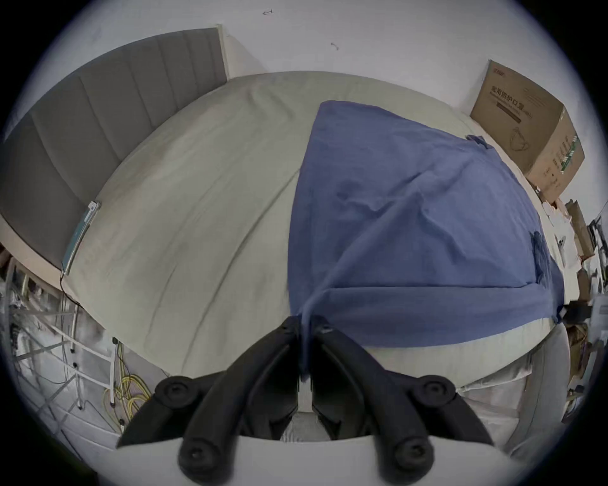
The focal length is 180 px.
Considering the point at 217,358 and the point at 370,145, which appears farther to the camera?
the point at 370,145

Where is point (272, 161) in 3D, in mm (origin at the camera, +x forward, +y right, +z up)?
(221, -42, 109)

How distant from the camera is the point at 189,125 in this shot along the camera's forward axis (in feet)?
1.050

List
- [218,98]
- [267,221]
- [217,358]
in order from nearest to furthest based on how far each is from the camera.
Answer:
[217,358] → [267,221] → [218,98]

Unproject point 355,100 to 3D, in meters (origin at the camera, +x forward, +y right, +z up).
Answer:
(0.369, 0.135, 0.383)

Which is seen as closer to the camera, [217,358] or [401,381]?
[401,381]

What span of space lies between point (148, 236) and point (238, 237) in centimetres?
12.6

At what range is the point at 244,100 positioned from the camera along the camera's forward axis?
14.88 inches

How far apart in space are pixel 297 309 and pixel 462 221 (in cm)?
23.4

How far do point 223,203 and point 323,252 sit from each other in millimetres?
123

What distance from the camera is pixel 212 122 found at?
1.018 ft

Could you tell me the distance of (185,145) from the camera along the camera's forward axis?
0.265 m

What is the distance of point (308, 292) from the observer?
0.461 ft

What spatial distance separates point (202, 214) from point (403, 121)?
1.506 feet

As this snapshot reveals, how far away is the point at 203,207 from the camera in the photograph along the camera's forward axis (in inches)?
7.22

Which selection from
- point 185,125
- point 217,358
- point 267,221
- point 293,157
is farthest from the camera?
point 185,125

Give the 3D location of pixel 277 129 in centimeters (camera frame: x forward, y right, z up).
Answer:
(26.8, -4.5, 19.7)

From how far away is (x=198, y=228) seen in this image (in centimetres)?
17.0

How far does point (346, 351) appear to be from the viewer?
6.9 centimetres

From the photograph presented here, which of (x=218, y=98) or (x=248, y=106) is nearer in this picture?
(x=248, y=106)

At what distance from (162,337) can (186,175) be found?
8.50 inches

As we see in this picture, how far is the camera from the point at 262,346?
74mm

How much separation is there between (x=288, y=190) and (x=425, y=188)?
0.588 feet
